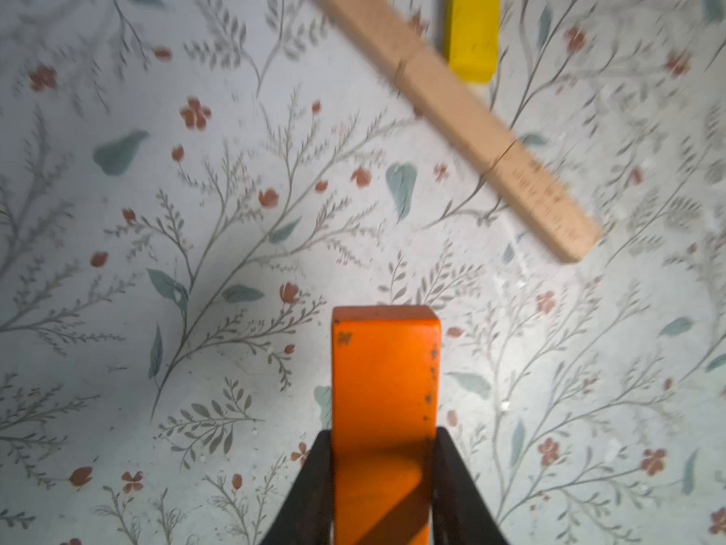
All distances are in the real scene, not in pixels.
The spot at (x=367, y=398) lies at a distance from the spot at (x=422, y=46) of about 183 millimeters.
The spot at (x=52, y=229) lies at a distance from the spot at (x=194, y=429) of about 127 millimeters.
The spot at (x=642, y=64) lies at a distance from the spot at (x=557, y=484) of about 262 millimeters.
Between the spot at (x=557, y=484) and the spot at (x=367, y=398), the one that comes first in depth is the spot at (x=367, y=398).
The camera is separated from the spot at (x=422, y=46) by 172 millimeters.
The range from the camera to the spot at (x=208, y=419) is 177 millimeters.
The distance between the lens and the spot at (x=642, y=64) is 191 millimeters.
